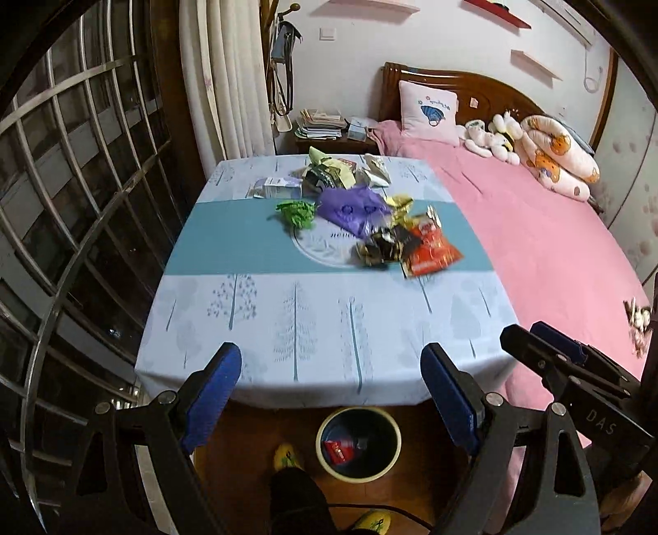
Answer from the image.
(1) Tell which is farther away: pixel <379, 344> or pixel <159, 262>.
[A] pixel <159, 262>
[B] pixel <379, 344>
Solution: [A] pixel <159, 262>
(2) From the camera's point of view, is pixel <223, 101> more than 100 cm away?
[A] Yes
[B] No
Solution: [B] No
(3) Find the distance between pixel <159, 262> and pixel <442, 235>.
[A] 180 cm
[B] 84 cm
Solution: [B] 84 cm
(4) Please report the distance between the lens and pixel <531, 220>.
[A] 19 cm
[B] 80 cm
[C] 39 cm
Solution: [B] 80 cm
